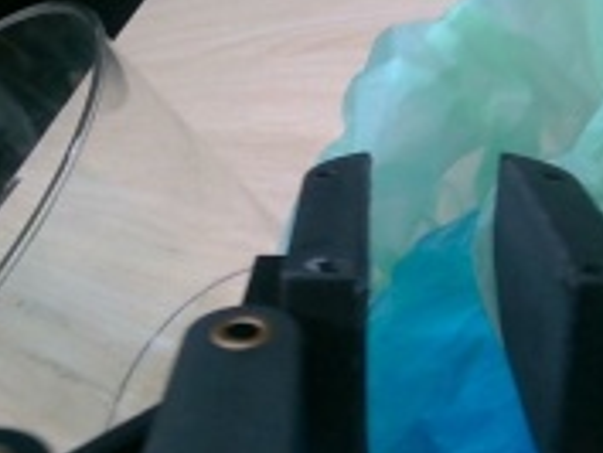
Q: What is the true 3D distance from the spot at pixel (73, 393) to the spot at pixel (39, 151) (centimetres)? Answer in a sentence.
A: Measured in 3D, the distance from the spot at pixel (73, 393) to the spot at pixel (39, 151) is 13.5 centimeters.
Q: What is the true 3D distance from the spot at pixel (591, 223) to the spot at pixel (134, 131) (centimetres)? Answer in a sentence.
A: Measured in 3D, the distance from the spot at pixel (591, 223) to the spot at pixel (134, 131) is 13.8 centimeters.
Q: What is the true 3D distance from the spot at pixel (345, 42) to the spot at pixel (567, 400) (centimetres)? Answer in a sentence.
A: Measured in 3D, the distance from the spot at pixel (345, 42) to the spot at pixel (567, 400) is 37.1 centimeters.
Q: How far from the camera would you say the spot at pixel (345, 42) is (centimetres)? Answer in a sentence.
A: The spot at pixel (345, 42) sits 42.5 centimeters from the camera.
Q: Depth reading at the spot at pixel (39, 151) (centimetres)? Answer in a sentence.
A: The spot at pixel (39, 151) has a depth from the camera of 28.8 centimeters.
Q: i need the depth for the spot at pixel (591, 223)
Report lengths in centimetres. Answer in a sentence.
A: The range from the camera to the spot at pixel (591, 223) is 8.2 centimeters.
